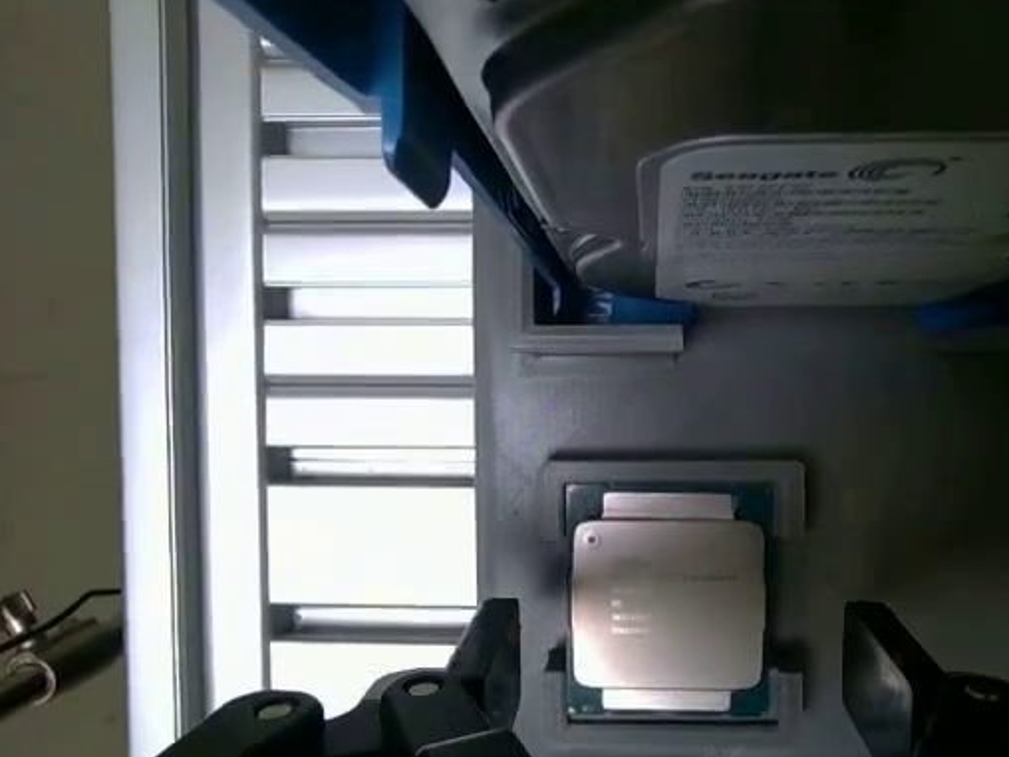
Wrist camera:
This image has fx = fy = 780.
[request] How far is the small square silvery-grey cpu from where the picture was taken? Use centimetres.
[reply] 17.0 cm
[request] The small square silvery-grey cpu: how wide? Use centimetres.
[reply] 4.2 cm
